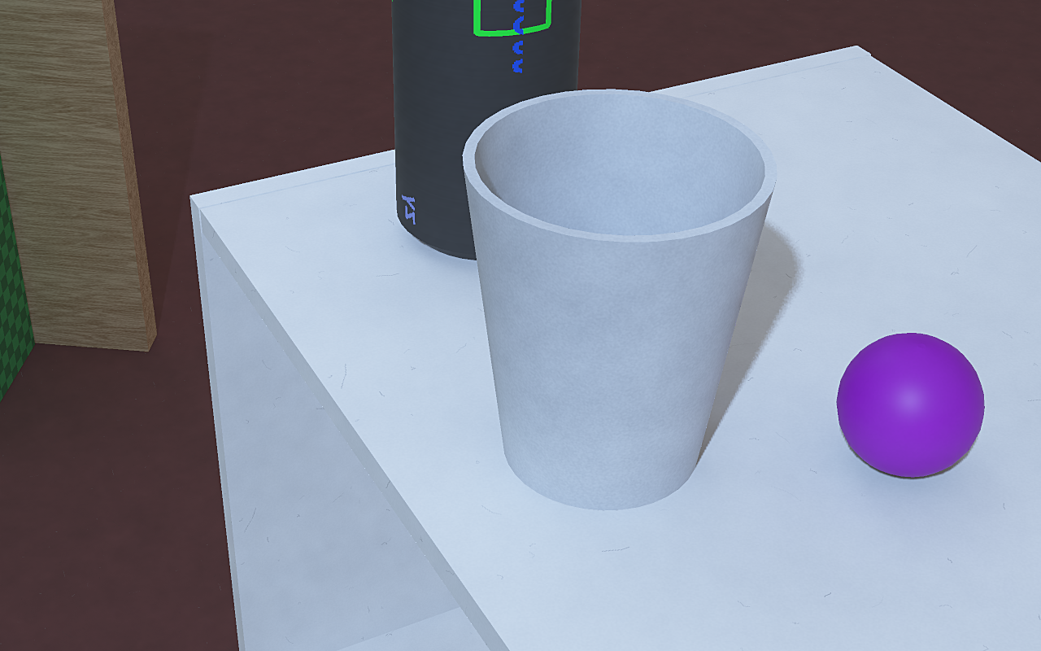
Q1. Answer this for the image: the cup located at column 611, row 305 closer to the camera than point column 220, row 532?
A1. Yes.

Q2. Find which of point column 948, row 407 and point column 176, row 53 lies farther from the camera.
A2. point column 176, row 53

Q3. From the camera, how far is the ball located at column 910, row 404 in millimeters? Digits only.
A3. 424

Q4. Order point column 81, row 365 and point column 703, row 616 by distance to the camera: which is closest?
A4. point column 703, row 616

Q5. Estimate the real-world distance between the ball located at column 910, row 404 and the cup located at column 611, row 305. In millimeters, please. Digits only.
A5. 94

